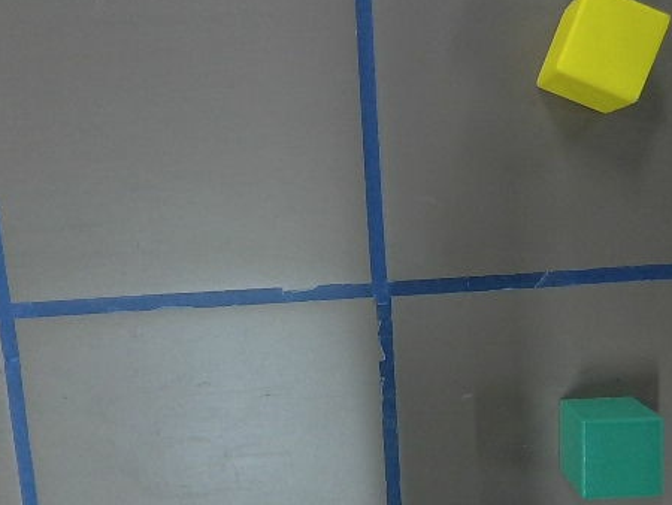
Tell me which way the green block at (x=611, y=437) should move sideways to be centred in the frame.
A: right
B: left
B
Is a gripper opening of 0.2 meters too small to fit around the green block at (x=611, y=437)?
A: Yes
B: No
B
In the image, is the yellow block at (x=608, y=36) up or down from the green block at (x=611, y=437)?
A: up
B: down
A
